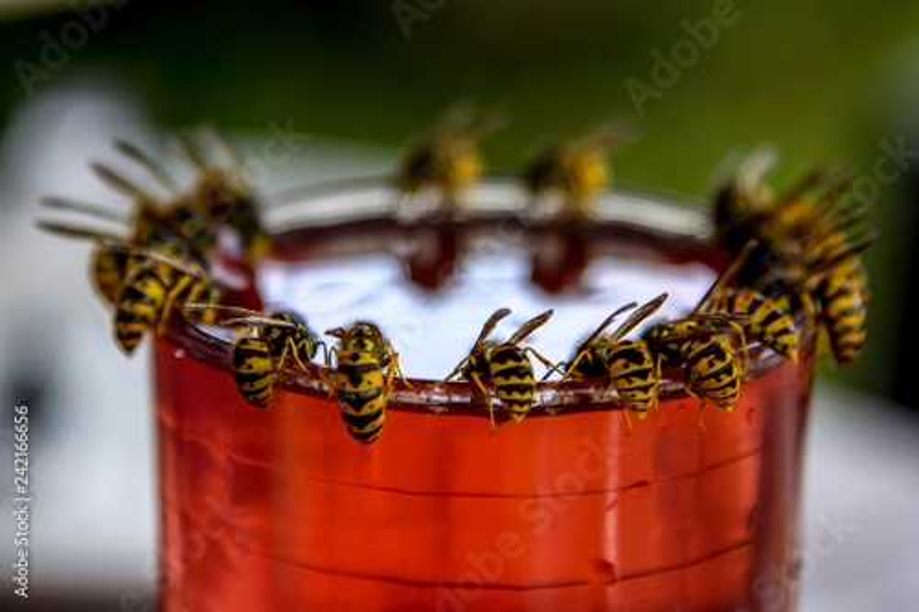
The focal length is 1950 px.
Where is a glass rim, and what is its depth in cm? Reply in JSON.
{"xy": [471, 206], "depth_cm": 20.6}
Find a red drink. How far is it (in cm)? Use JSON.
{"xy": [476, 489], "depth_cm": 14.5}
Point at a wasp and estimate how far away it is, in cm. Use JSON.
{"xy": [142, 226], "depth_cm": 18.0}
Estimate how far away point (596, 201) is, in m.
0.20
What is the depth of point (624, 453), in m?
0.15
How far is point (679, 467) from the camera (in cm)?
14.8
